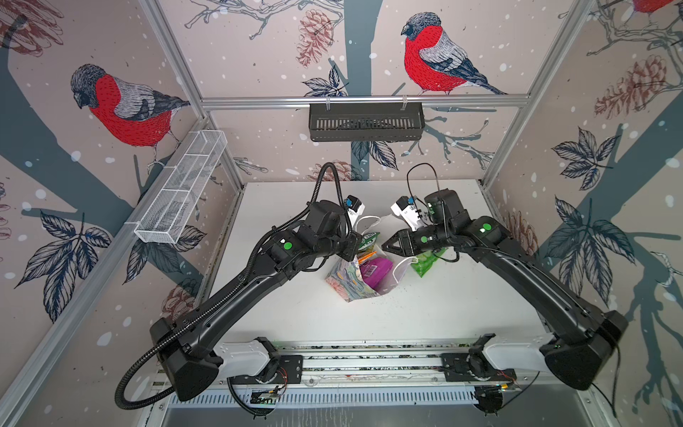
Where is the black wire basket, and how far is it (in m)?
(343, 124), 1.067 m
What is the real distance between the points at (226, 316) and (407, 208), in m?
0.44
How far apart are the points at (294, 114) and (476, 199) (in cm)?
88.6
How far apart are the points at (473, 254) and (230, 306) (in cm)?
44.9
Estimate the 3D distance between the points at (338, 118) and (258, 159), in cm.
44.0
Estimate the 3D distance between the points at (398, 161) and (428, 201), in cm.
66.1
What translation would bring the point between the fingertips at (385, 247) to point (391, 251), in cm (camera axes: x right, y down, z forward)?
1.0, 0.5, -3.7
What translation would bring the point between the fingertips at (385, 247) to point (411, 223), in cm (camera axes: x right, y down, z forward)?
5.4, -6.7, -6.7
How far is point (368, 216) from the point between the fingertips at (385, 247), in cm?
11.3
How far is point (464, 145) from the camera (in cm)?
113.3
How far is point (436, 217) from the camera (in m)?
0.57
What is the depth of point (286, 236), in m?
0.50
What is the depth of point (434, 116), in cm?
102.5
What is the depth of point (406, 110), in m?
0.95
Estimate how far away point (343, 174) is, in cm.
125.0
